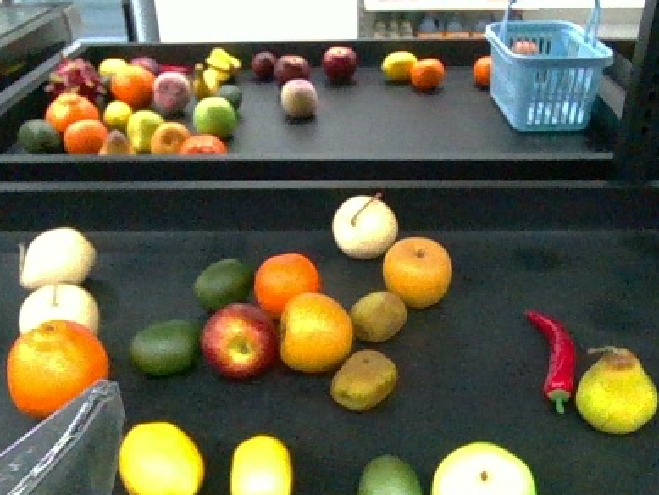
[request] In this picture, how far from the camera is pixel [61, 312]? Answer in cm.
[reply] 74.0cm.
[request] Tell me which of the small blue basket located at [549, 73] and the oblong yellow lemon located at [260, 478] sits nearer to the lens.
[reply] The oblong yellow lemon.
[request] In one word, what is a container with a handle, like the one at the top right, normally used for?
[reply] Carrying
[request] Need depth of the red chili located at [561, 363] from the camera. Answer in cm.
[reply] 71.7cm.
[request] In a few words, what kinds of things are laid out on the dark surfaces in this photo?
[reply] Assorted fruit, a chili and a basket
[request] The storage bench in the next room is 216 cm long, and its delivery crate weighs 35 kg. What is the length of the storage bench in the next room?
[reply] The storage bench in the next room is 216 cm long.
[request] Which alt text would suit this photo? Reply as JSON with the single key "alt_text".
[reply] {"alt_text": "Colorful fruit and a red chili pepper spread across black display shelves, with a light blue basket at the back"}
